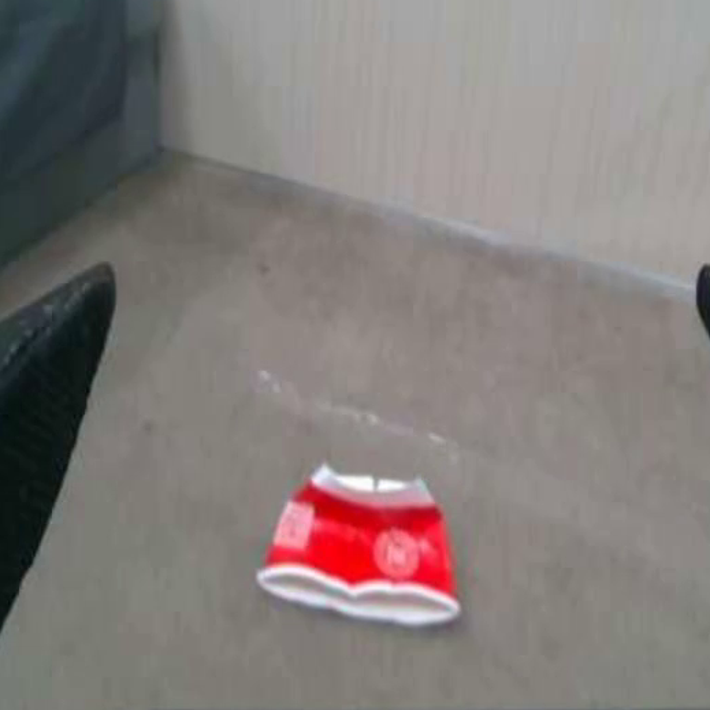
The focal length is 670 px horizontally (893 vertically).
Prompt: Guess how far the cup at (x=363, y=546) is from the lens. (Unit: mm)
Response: 585mm

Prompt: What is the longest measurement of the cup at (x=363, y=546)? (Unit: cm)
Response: 15.7cm

